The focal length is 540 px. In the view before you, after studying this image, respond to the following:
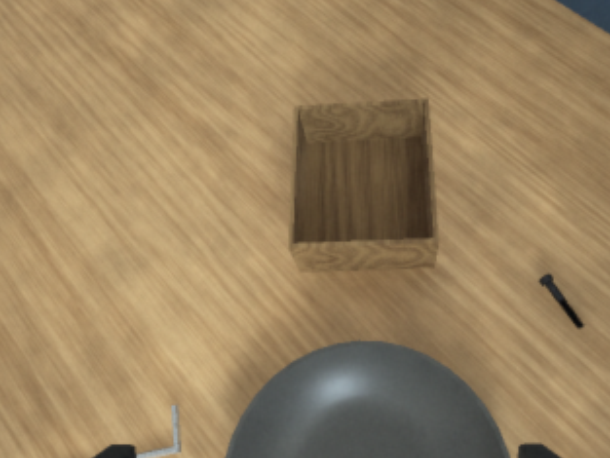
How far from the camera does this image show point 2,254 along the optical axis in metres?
0.445

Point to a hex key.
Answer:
(149, 453)

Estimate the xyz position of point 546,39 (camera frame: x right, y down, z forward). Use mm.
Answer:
(204, -159, 449)

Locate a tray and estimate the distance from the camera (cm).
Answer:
[363,188], 41.5 cm

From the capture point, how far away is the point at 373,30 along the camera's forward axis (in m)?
0.481

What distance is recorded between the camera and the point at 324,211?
0.412 m

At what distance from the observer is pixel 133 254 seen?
427 millimetres

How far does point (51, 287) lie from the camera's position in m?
0.426

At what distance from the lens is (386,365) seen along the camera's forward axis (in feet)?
1.115

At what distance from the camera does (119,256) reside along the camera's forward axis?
428 millimetres

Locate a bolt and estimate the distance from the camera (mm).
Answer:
(560,299), 353 mm

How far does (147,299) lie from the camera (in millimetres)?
409
